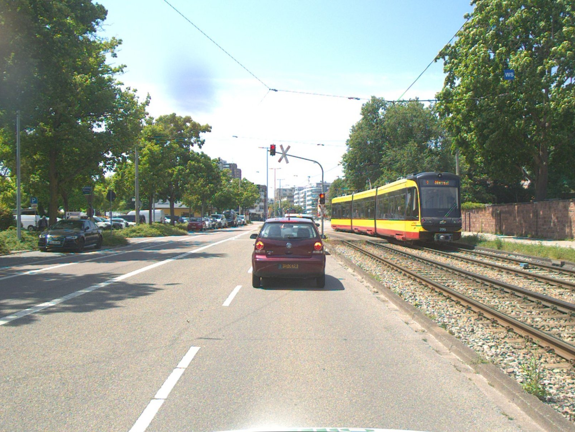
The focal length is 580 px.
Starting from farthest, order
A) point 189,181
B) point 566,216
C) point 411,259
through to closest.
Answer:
1. point 189,181
2. point 566,216
3. point 411,259

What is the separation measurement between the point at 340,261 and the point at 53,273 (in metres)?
9.36

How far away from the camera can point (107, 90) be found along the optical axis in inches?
1287

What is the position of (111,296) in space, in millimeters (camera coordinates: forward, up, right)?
(10986, -1440, -3302)

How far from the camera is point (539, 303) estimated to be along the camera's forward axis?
34.9 feet

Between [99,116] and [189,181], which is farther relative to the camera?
[189,181]

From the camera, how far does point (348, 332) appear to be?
7.64 meters

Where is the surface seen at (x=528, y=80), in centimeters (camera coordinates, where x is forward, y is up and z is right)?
(2955, 664, 1240)

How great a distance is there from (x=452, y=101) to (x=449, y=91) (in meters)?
1.66

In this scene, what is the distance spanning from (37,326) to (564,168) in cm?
3329

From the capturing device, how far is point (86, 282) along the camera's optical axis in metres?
13.4

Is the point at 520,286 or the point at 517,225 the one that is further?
the point at 517,225

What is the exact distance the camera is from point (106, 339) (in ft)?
23.6

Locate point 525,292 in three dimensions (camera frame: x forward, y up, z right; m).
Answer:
(11.70, -1.48, 4.83)

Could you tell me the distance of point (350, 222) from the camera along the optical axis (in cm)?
5158

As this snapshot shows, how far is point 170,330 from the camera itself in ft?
25.6

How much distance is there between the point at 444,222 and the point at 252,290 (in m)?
16.4

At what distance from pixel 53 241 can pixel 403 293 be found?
1972 cm

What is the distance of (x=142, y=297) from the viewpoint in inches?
430

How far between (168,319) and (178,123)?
55.0 metres

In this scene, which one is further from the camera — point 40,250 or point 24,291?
point 40,250

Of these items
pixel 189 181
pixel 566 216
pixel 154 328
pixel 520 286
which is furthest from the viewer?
pixel 189 181

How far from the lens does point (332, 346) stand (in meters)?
6.80
